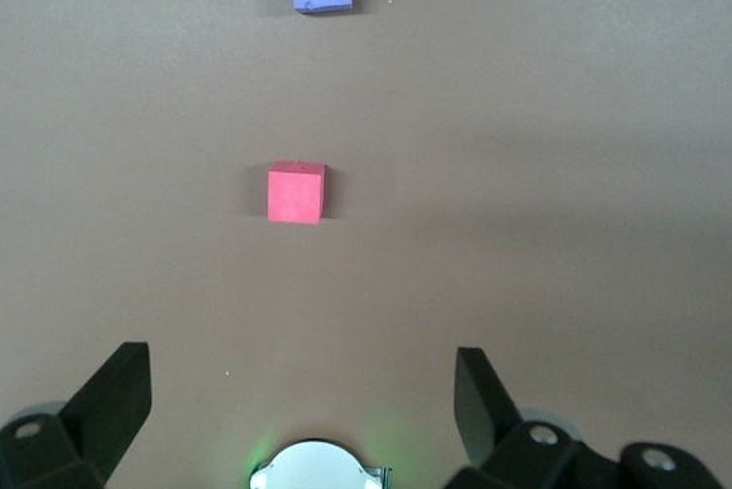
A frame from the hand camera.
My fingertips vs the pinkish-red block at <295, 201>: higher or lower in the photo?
lower
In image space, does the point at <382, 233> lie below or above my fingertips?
above
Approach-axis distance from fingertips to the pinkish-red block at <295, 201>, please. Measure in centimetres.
approx. 43.3 cm
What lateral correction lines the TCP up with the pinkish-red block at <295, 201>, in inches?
1.5 in left
